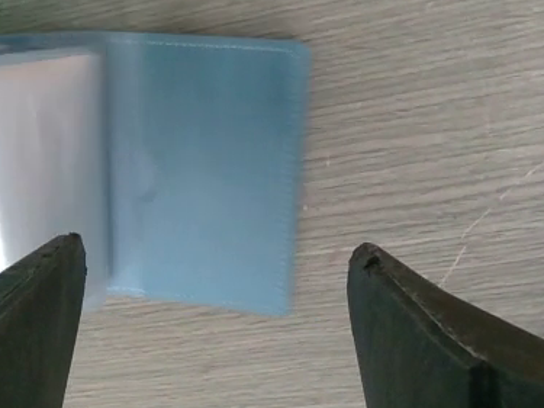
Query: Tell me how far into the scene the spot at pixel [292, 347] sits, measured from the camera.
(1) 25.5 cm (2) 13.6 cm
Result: (1) 25.5 cm
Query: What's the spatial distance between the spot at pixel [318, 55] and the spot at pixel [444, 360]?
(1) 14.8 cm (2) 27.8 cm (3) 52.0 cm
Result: (1) 14.8 cm
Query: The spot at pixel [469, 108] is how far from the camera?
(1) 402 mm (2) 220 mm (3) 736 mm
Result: (2) 220 mm
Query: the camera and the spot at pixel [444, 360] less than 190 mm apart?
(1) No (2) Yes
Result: (2) Yes
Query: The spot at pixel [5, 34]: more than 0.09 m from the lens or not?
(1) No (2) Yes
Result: (2) Yes
